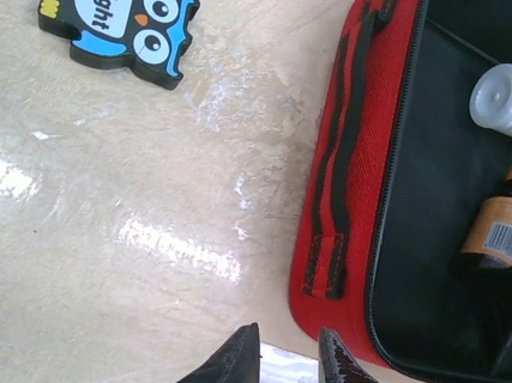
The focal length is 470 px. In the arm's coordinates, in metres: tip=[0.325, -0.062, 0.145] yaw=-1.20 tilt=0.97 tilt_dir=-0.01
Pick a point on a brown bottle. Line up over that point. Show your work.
Brown bottle: pixel (506, 225)
Where the gripper would land: (186, 308)
Error right in the image ~ 0.210 m
Error up in the image ~ 0.054 m
Image right, in the arm's axes = (cos(yaw), sin(yaw)) = (cos(-1.20), sin(-1.20)) = (0.362, -0.932)
Image up, in the arm's axes = (-sin(yaw), cos(yaw)) = (0.932, 0.362)
Move = error right * image right + error up * image up = 0.210 * (0.362, -0.932) + 0.054 * (0.932, 0.362) = (0.126, -0.176) m
New position = tip + move = (0.325, -0.062) + (0.126, -0.176) = (0.451, -0.238) m
Distance to move = sqrt(0.126**2 + (-0.176)**2) = 0.216 m
Lined up before the move (within 0.02 m)? 0.216 >= 0.02, so no
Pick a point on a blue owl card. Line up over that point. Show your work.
Blue owl card: pixel (122, 20)
Where the gripper would land: (186, 308)
Error right in the image ~ -0.039 m
Error up in the image ~ 0.146 m
Image right, in the arm's axes = (cos(yaw), sin(yaw)) = (cos(-1.20), sin(-1.20)) = (0.362, -0.932)
Image up, in the arm's axes = (-sin(yaw), cos(yaw)) = (0.932, 0.362)
Move = error right * image right + error up * image up = -0.039 * (0.362, -0.932) + 0.146 * (0.932, 0.362) = (0.122, 0.089) m
New position = tip + move = (0.325, -0.062) + (0.122, 0.089) = (0.447, 0.027) m
Distance to move = sqrt(0.122**2 + 0.089**2) = 0.151 m
Lined up before the move (within 0.02 m)? 0.151 >= 0.02, so no
